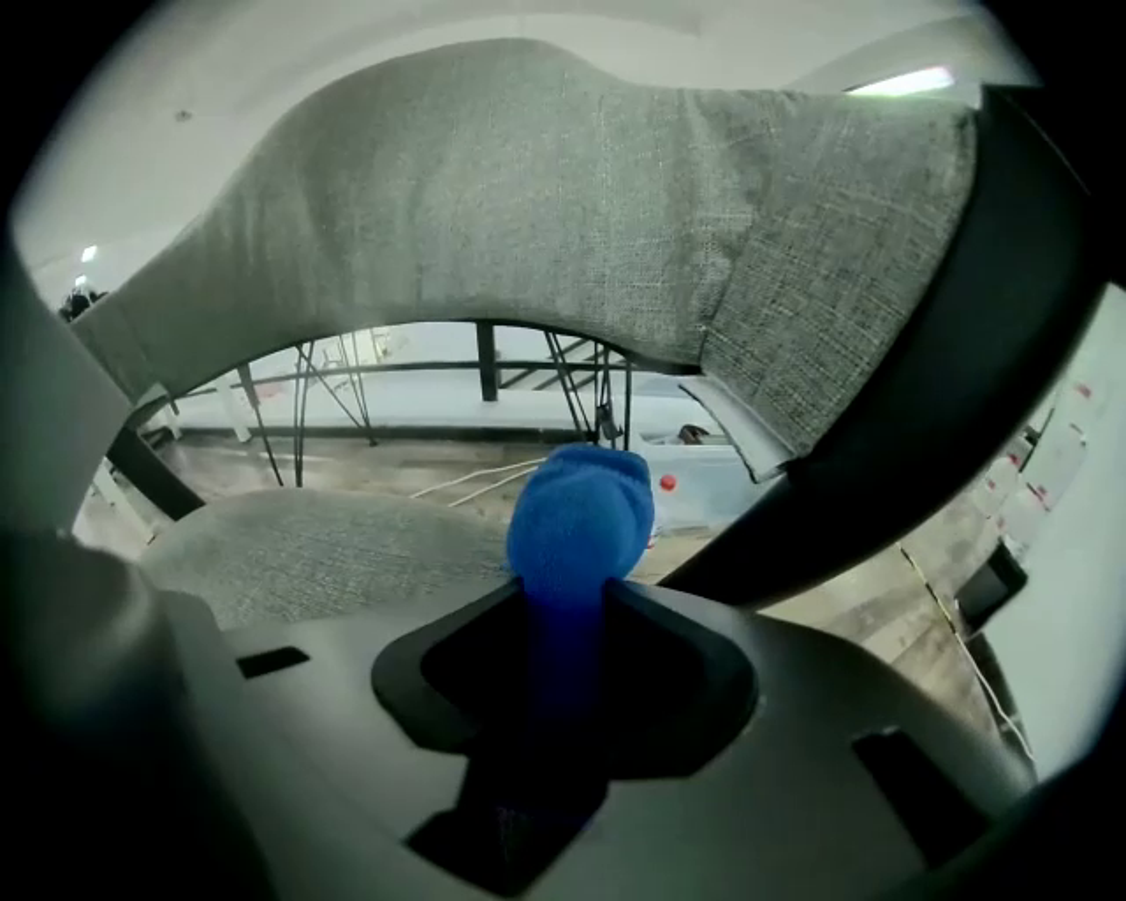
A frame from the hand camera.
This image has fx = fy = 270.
(1) How wide must the gripper open to fit around the blue cloth @ (581,527)?
(A) 61 millimeters
(B) 121 millimeters
Solution: (A)
(2) How far is the grey backrest @ (760,240) from me, looking through this camera?
(A) 56 millimeters
(B) 26 millimeters
(C) 12 millimeters
Solution: (A)
(3) Compute the norm of the vector from the grey backrest @ (760,240) to the blue cloth @ (581,527).
(A) 958 millimeters
(B) 236 millimeters
(C) 117 millimeters
(D) 476 millimeters
Solution: (C)
(4) What's the camera's distance to the blue cloth @ (581,527)?
(A) 30 millimeters
(B) 46 millimeters
(C) 70 millimeters
(D) 106 millimeters
Solution: (D)
